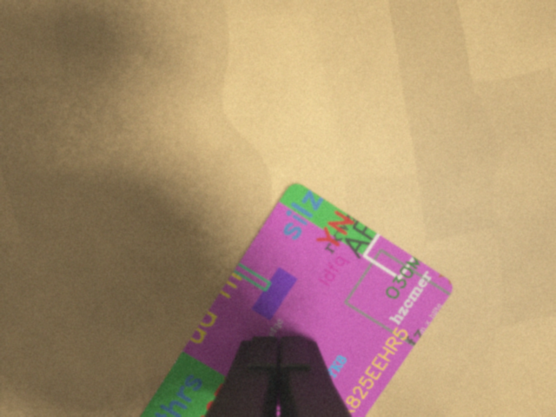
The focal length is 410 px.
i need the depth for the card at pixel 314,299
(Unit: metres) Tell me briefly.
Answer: Estimated at 0.113 meters.
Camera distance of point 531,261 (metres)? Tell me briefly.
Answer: About 0.114 meters from the camera.
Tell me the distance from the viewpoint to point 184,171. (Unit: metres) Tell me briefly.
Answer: Maybe 0.109 meters.
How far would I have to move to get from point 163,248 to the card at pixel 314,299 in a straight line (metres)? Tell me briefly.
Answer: Estimated: 0.043 meters.
